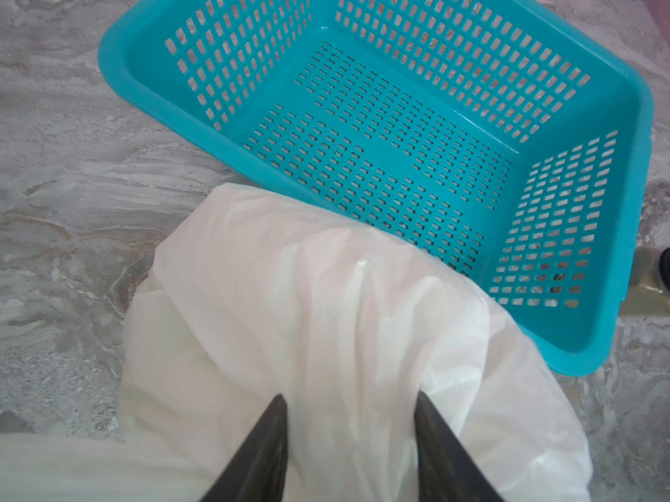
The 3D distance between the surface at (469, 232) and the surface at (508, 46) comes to 6.6 inches.
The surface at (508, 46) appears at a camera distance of 10.0 inches.
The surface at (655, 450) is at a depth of 10.3 inches.
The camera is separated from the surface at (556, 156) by 10.9 inches.
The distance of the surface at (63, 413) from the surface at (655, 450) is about 20.3 inches.
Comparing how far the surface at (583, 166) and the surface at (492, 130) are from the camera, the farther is the surface at (492, 130).
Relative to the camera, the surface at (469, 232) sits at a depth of 11.2 inches.
